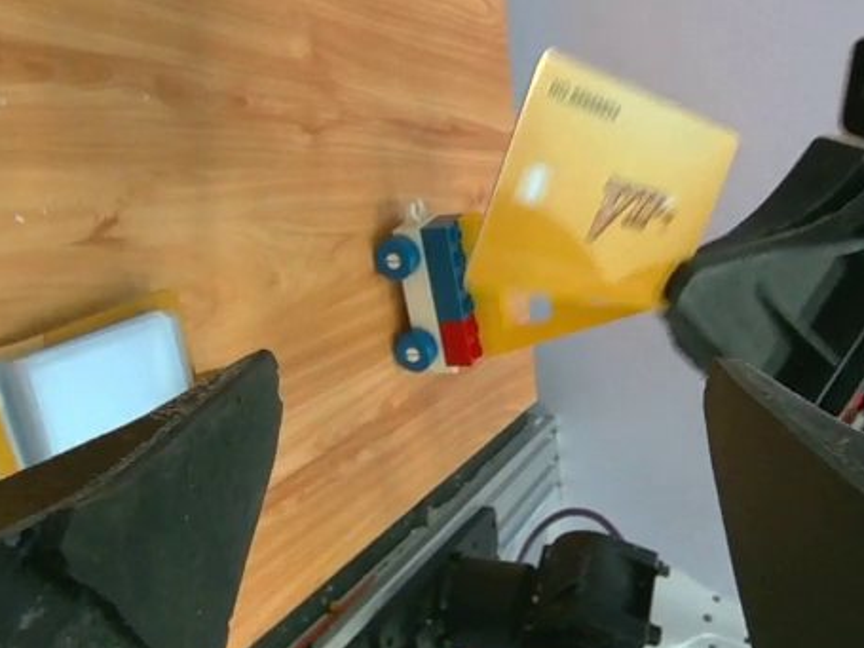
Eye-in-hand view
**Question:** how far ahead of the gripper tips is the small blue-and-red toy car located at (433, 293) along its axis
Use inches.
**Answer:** About 9.7 inches.

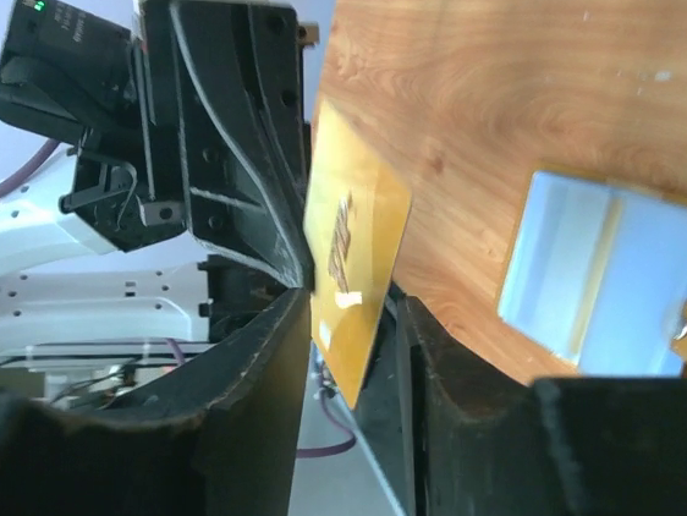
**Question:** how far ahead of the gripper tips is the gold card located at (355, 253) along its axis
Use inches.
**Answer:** About 0.5 inches.

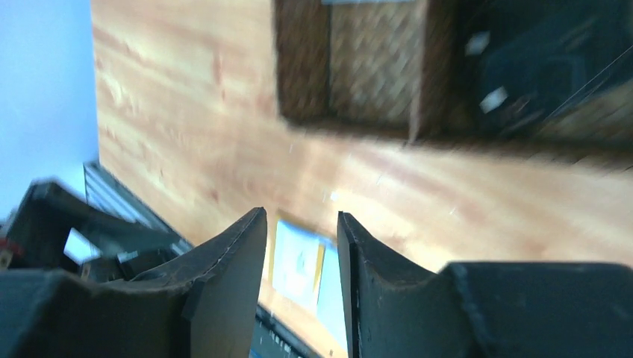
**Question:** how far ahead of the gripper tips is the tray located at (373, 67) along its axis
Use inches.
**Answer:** About 6.4 inches.

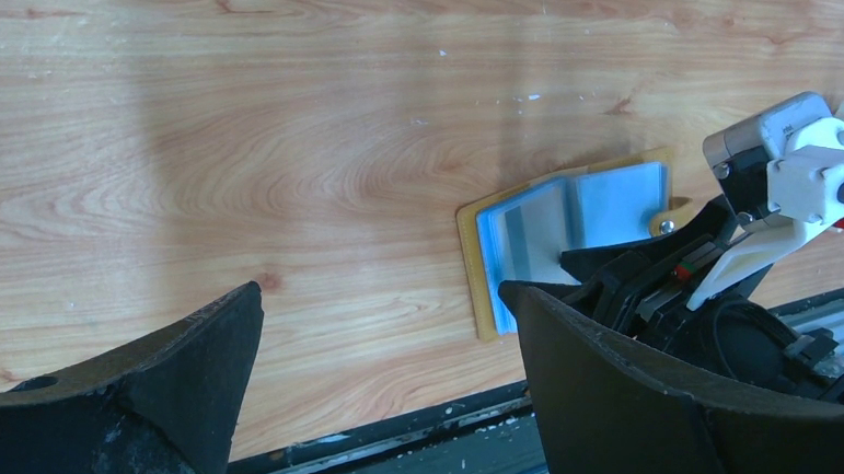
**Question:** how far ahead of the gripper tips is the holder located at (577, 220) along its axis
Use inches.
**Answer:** About 5.2 inches.

